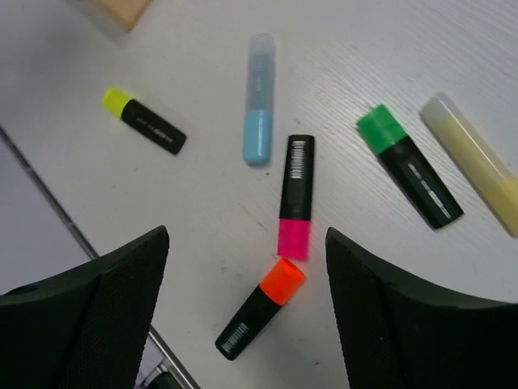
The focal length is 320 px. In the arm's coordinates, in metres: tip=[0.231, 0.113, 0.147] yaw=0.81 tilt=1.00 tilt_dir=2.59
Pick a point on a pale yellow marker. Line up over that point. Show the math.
Pale yellow marker: pixel (490, 176)
Where the gripper would land: (296, 230)
Offset right in the image ~ 0.140 m
Offset up in the image ~ 0.040 m
Image right, in the arm's axes = (cos(yaw), sin(yaw)) = (cos(0.81), sin(0.81)) = (0.689, 0.724)
Image up, in the arm's axes = (-sin(yaw), cos(yaw)) = (-0.724, 0.689)
Move = offset right * image right + offset up * image up = 0.140 * (0.689, 0.724) + 0.040 * (-0.724, 0.689) = (0.068, 0.129) m
New position = tip + move = (0.231, 0.113) + (0.068, 0.129) = (0.299, 0.242) m
Length of the move = sqrt(0.068**2 + 0.129**2) = 0.146 m
Lined up before moving (within 0.02 m)? 0.146 >= 0.02, so no
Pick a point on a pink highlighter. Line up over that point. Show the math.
Pink highlighter: pixel (297, 184)
Where the gripper would land: (296, 230)
Offset right in the image ~ 0.002 m
Offset up in the image ~ 0.039 m
Image right, in the arm's axes = (cos(yaw), sin(yaw)) = (cos(0.81), sin(0.81)) = (0.689, 0.724)
Image up, in the arm's axes = (-sin(yaw), cos(yaw)) = (-0.724, 0.689)
Move = offset right * image right + offset up * image up = 0.002 * (0.689, 0.724) + 0.039 * (-0.724, 0.689) = (-0.027, 0.028) m
New position = tip + move = (0.231, 0.113) + (-0.027, 0.028) = (0.204, 0.141) m
Length of the move = sqrt((-0.027)**2 + 0.028**2) = 0.039 m
Lined up before moving (within 0.02 m)? 0.039 >= 0.02, so no
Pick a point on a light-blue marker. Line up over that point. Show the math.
Light-blue marker: pixel (261, 60)
Where the gripper would land: (296, 230)
Offset right in the image ~ -0.032 m
Offset up in the image ~ 0.154 m
Image right, in the arm's axes = (cos(yaw), sin(yaw)) = (cos(0.81), sin(0.81)) = (0.689, 0.724)
Image up, in the arm's axes = (-sin(yaw), cos(yaw)) = (-0.724, 0.689)
Move = offset right * image right + offset up * image up = -0.032 * (0.689, 0.724) + 0.154 * (-0.724, 0.689) = (-0.134, 0.083) m
New position = tip + move = (0.231, 0.113) + (-0.134, 0.083) = (0.097, 0.196) m
Length of the move = sqrt((-0.134)**2 + 0.083**2) = 0.158 m
Lined up before moving (within 0.02 m)? 0.158 >= 0.02, so no
